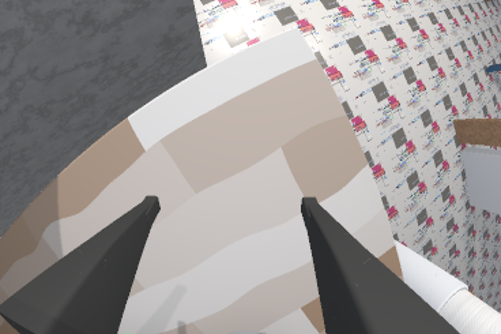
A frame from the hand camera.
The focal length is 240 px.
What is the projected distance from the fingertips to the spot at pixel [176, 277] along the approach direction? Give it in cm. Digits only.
3.1
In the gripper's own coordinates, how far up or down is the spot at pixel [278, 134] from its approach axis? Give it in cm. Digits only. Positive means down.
-0.8
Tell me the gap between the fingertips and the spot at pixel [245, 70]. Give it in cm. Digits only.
10.0
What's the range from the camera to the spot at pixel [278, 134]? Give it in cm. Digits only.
16.1
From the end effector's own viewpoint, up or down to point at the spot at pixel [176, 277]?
down
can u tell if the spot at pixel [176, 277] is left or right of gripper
left
